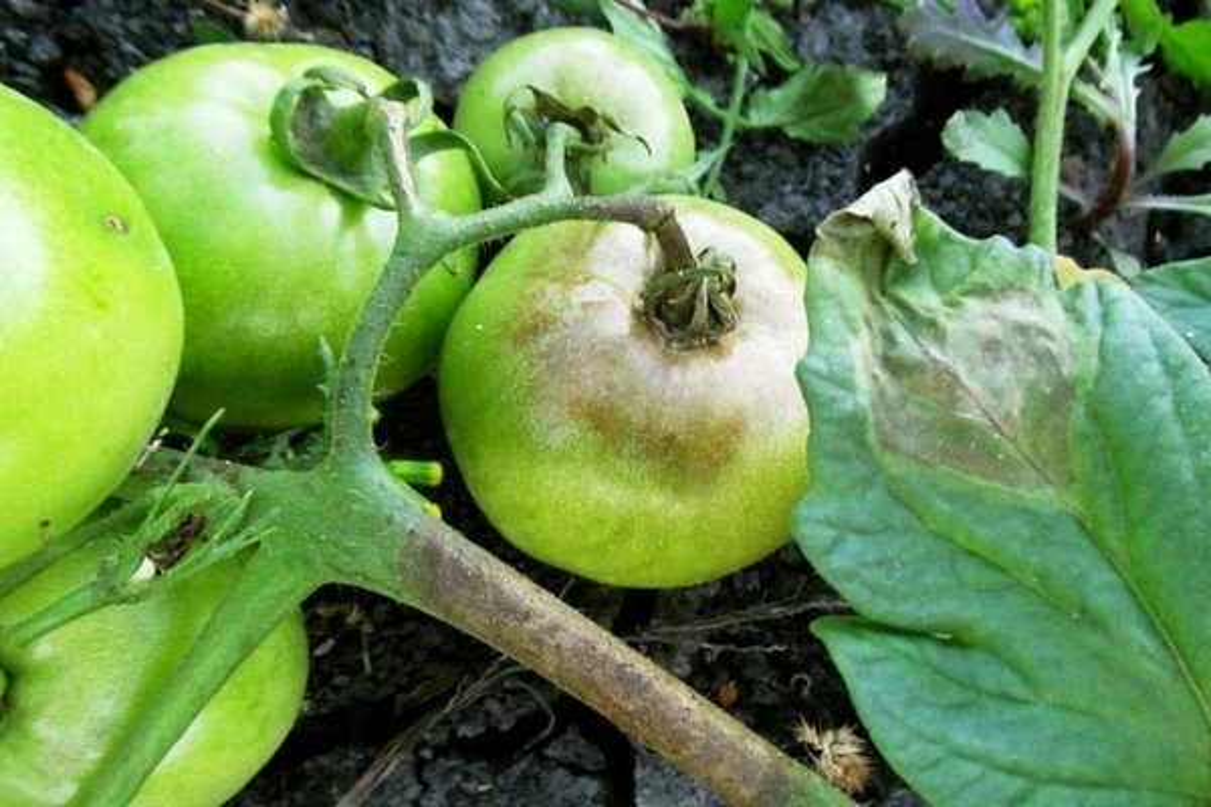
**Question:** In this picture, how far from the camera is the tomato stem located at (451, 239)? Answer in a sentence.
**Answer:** I'd estimate 332 mm.

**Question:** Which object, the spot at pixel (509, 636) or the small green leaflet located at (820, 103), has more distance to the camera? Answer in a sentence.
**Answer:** I'd go with the small green leaflet located at (820, 103).

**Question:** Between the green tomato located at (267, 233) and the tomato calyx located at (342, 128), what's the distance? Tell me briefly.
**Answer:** Straight line: 21 mm.

